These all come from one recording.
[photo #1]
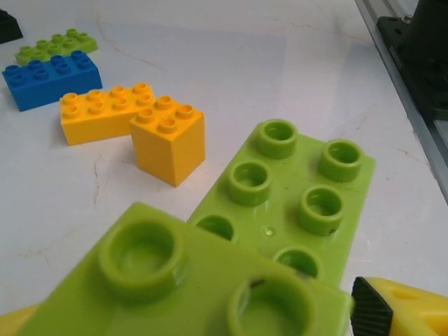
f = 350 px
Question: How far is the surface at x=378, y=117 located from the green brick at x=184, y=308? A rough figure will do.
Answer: 262 millimetres

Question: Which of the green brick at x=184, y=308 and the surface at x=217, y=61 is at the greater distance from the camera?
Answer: The surface at x=217, y=61

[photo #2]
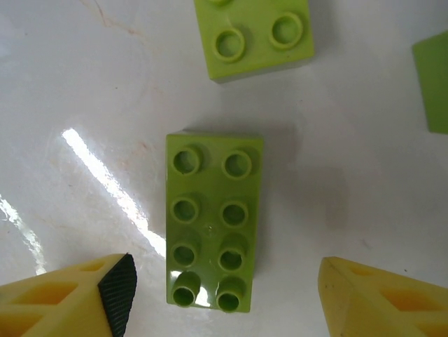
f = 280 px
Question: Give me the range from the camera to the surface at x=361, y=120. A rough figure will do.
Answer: 99 millimetres

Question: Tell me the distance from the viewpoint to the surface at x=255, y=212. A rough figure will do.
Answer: 91 millimetres

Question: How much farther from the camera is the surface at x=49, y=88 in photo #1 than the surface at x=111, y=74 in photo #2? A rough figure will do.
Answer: 164 millimetres

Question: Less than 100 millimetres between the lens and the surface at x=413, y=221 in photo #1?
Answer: No

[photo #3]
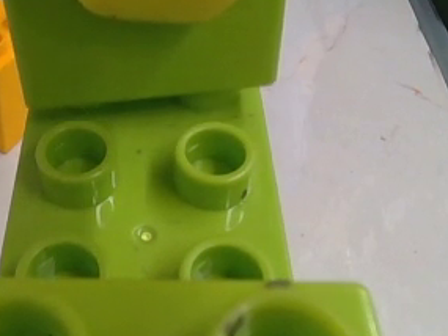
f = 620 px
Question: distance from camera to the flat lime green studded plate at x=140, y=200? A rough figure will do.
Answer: 71 millimetres

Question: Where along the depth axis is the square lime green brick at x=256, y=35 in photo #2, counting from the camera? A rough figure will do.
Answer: 80 millimetres

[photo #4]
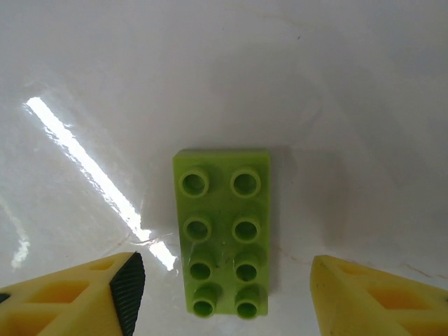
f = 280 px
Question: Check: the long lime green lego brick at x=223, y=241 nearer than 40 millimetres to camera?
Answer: No

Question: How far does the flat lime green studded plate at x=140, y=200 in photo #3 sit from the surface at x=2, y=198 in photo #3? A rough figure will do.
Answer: 139 millimetres

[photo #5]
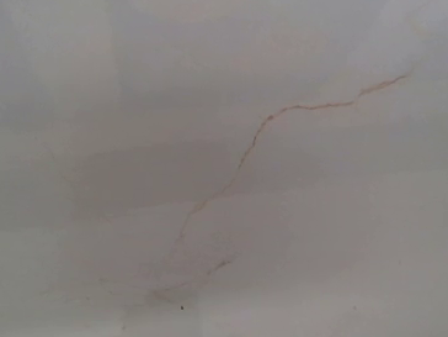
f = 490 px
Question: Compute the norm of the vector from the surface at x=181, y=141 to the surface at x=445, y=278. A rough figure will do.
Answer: 124 millimetres

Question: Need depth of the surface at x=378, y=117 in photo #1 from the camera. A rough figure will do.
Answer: 274 millimetres

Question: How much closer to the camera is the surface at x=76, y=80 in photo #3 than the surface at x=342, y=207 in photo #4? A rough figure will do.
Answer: 25 millimetres

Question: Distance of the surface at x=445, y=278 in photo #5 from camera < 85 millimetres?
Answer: No

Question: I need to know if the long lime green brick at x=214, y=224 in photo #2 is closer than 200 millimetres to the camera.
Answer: Yes

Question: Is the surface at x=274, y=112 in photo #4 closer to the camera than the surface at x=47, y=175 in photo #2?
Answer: Yes

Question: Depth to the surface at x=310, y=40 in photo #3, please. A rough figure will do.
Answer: 280 millimetres

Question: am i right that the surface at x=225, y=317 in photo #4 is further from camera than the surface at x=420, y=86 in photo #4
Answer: Yes

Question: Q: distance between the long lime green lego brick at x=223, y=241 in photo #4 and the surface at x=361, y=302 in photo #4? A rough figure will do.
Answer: 47 millimetres

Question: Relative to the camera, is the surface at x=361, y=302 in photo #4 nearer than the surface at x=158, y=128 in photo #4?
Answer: Yes

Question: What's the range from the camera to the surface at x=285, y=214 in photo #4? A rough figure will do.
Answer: 101 millimetres

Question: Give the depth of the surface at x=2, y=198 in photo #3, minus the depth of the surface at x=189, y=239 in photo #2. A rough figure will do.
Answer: 100 millimetres

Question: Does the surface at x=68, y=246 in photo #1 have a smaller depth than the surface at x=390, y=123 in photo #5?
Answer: Yes

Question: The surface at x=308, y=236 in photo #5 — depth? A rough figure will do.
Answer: 197 millimetres

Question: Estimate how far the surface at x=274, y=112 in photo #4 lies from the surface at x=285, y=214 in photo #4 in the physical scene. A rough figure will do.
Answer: 37 millimetres

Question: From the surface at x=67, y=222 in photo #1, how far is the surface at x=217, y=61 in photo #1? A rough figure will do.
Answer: 205 millimetres

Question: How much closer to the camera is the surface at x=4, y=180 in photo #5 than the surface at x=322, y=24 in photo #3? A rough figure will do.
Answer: 101 millimetres

